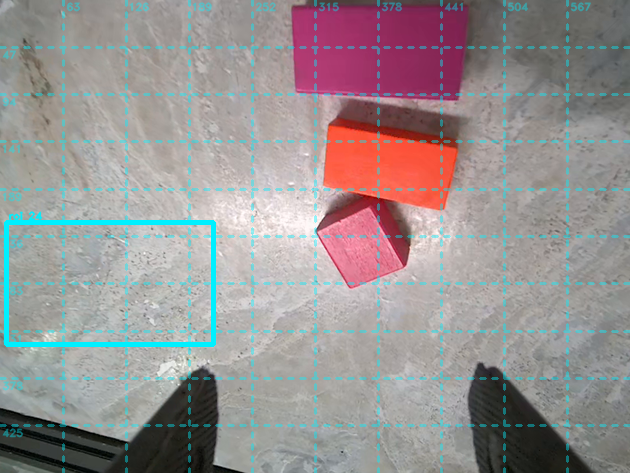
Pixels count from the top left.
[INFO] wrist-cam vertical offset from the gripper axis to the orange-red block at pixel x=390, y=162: Up by 32 millimeters
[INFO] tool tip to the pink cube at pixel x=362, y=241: 80 millimeters
